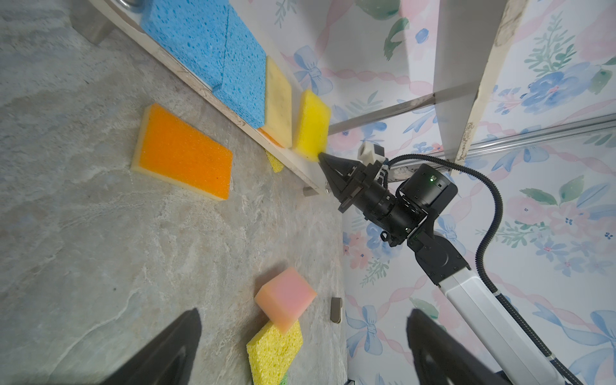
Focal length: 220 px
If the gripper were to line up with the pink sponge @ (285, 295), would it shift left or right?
Going by the photo, left.
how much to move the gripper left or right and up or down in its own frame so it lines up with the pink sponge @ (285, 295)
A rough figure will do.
The sideways and vertical offset from the gripper's axis to the pink sponge @ (285, 295) is 3 centimeters left and 21 centimeters down.
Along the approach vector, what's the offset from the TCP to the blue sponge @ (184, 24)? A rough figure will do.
It's 19 centimeters.
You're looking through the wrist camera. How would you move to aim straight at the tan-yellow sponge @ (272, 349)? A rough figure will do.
Needs 4 centimeters left and 25 centimeters down to point at the tan-yellow sponge @ (272, 349).
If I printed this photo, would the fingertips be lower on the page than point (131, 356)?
No.
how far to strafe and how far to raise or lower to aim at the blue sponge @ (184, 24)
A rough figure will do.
About 11 centimeters left and 13 centimeters up.
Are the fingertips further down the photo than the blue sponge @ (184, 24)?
Yes.
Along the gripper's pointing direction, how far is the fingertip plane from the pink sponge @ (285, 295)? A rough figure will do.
I'd say 19 centimeters.
